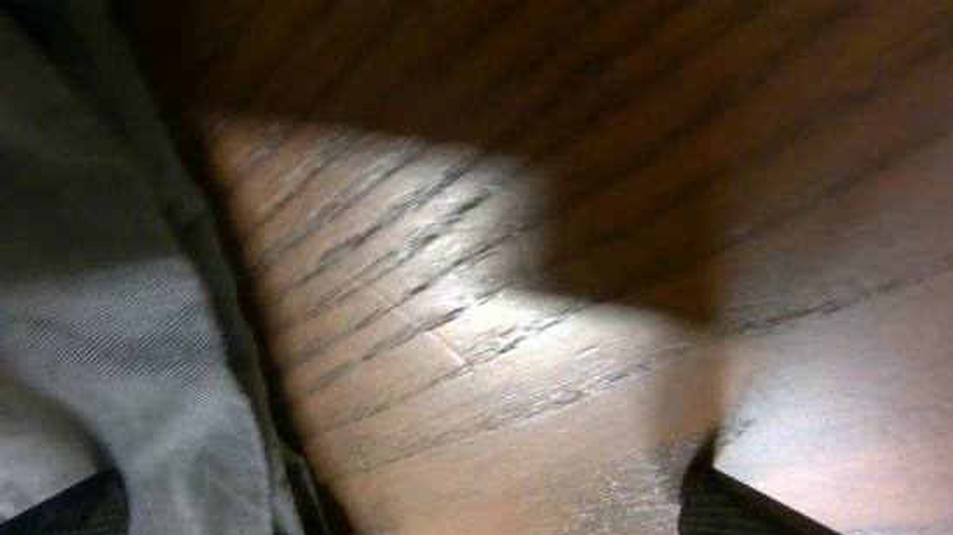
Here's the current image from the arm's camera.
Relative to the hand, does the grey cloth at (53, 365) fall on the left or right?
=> left
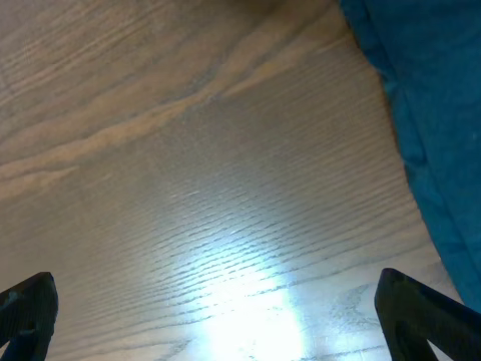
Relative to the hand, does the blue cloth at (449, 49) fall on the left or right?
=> right
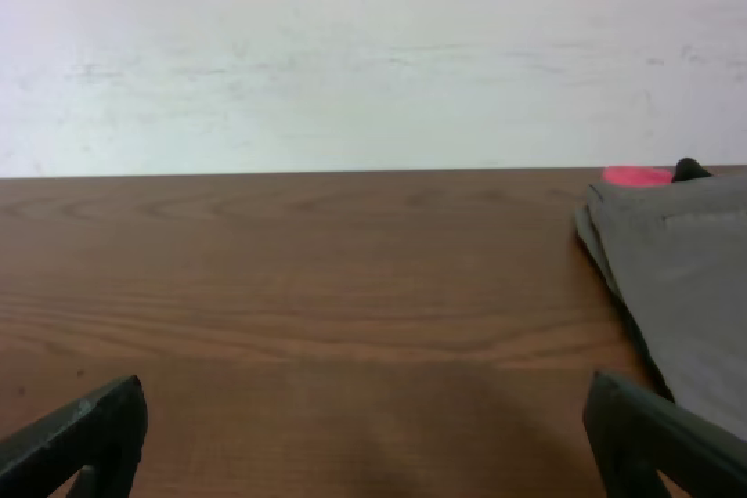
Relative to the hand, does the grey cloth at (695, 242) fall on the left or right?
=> right
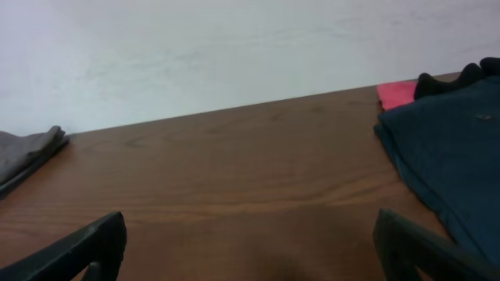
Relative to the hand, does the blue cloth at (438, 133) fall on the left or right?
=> right
